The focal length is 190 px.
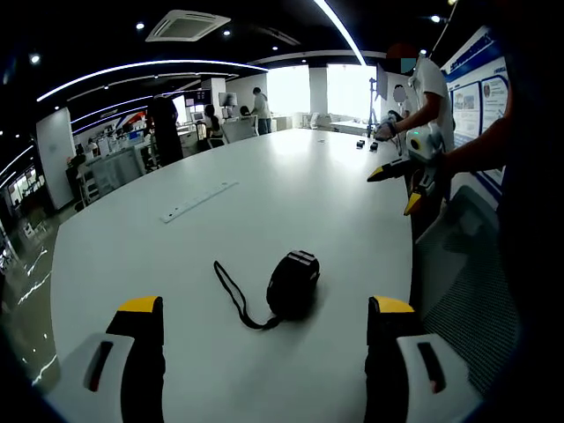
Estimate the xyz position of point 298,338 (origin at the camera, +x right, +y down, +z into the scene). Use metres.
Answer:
(0.033, 0.164, 0.206)

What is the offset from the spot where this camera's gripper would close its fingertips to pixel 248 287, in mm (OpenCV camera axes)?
(-43, 58, 167)

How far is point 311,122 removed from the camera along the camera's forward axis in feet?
15.987

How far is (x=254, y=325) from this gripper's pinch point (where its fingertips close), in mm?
139

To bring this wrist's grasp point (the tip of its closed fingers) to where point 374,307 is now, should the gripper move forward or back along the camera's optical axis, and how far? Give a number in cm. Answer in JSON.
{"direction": "back", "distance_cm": 2.9}

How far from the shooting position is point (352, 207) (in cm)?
47.8

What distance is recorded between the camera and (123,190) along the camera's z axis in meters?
0.689

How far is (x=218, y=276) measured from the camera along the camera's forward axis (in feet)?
0.972

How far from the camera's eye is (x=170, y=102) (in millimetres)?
2168

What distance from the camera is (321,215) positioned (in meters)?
0.452

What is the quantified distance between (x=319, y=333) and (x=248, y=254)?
0.197 metres

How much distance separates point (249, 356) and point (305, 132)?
184.3cm

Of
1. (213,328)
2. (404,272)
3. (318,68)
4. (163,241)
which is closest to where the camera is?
(213,328)

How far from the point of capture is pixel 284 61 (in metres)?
4.395

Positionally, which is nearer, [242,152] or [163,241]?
[163,241]

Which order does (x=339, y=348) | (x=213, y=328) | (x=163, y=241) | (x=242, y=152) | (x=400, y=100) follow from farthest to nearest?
(x=400, y=100)
(x=242, y=152)
(x=163, y=241)
(x=213, y=328)
(x=339, y=348)

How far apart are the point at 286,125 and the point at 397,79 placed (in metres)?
3.757

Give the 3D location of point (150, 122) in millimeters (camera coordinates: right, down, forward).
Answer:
(-1915, -1455, 2153)

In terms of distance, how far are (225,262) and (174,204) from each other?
0.325 metres

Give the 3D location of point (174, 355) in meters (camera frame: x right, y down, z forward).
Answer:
(-0.135, 0.192, 0.173)

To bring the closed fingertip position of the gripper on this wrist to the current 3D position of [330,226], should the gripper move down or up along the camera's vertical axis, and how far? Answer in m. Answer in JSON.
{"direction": "up", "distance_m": 0.033}

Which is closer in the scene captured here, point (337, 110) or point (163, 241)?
point (163, 241)

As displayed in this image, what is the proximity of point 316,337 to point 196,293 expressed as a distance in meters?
0.200

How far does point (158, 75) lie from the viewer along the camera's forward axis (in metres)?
3.390

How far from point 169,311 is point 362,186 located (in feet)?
2.150

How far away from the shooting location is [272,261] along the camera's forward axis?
0.329 meters

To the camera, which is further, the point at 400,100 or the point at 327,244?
the point at 400,100
